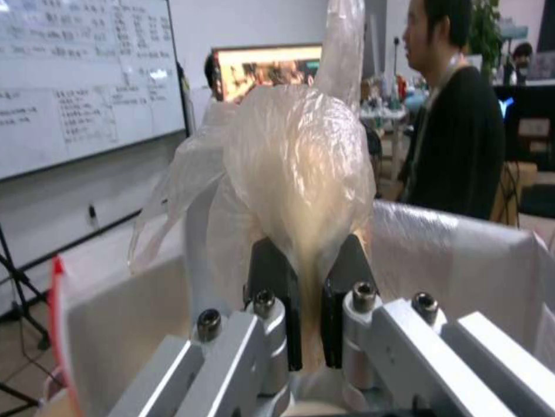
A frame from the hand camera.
Query: What's the distance from my viewpoint to the spot at 165,153?
Options: 1.4 metres | 4.2 metres | 2.1 metres | 2.9 metres
Result: 2.9 metres
Query: the spot at 14,249 further than 5 metres from cam
Options: Yes | No
Result: No
Query: how far apart the spot at 14,249 and the spot at 165,153
Options: 1.3 metres | 2.6 metres
Result: 1.3 metres
Query: Tell me the distance from the viewpoint to the spot at 392,103.
Options: 5.4 metres | 2.7 metres
Result: 2.7 metres
Query: Identify whichever of the spot at 269,19 and the spot at 174,101 lies farther from the camera.
Options: the spot at 269,19 | the spot at 174,101
Result: the spot at 269,19
Query: Need depth of the spot at 106,191 from the camera.
Options: 3.7 metres | 1.2 metres | 2.5 metres | 1.7 metres
Result: 2.5 metres
Query: Is the gap between the camera and the spot at 93,227 smaller than 3.6 metres?
Options: Yes | No
Result: Yes
Query: Between the spot at 269,19 and the spot at 93,227, what's the distance?
Options: 2.8 metres | 4.7 metres | 1.7 metres | 1.0 metres
Result: 2.8 metres
